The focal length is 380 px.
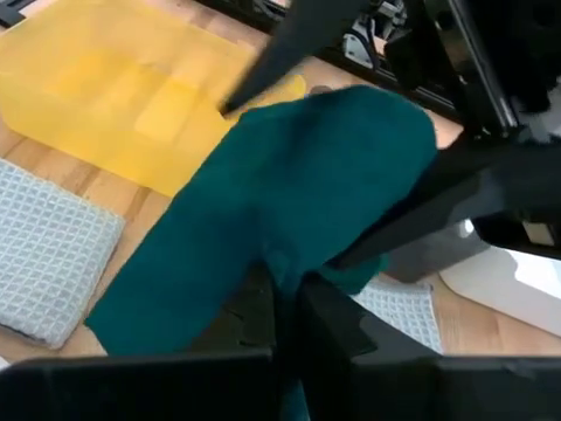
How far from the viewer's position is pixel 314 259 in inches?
3.77

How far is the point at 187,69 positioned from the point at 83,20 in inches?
4.57

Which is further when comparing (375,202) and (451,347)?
(451,347)

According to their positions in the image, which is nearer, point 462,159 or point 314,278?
point 314,278

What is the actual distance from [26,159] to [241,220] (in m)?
0.29

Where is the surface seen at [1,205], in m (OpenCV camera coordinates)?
(-0.197, -0.004, 0.249)

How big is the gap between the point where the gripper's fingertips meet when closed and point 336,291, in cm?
2.8

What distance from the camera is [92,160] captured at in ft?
1.04

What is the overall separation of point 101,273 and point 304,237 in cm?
21.6

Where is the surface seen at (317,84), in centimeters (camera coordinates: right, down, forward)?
(5.2, -18.3, 55.6)

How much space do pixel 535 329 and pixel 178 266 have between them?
0.45 meters

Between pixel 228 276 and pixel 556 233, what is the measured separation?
0.13 metres

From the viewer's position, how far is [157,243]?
0.378ft

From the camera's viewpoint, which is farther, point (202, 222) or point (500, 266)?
point (500, 266)

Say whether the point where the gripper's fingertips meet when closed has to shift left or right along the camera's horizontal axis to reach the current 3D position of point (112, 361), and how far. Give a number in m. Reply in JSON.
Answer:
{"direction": "left", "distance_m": 0.017}

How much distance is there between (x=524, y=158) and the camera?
0.12 meters

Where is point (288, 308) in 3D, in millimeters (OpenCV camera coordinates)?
(2, 23, 87)

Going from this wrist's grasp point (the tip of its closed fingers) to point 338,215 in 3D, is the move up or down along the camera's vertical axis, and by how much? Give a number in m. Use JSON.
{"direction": "up", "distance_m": 0.018}

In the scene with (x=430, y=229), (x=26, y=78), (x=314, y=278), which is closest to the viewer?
(x=314, y=278)

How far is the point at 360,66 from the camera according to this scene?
23.91 inches

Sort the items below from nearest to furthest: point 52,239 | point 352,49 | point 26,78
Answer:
point 52,239, point 26,78, point 352,49

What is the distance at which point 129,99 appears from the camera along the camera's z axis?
15.21 inches

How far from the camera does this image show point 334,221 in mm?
100

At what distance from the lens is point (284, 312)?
0.09m

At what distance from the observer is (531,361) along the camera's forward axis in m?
0.04

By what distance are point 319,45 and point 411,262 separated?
300 mm

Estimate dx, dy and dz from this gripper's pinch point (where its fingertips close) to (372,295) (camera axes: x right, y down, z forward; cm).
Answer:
(7.5, 5.2, 21.5)
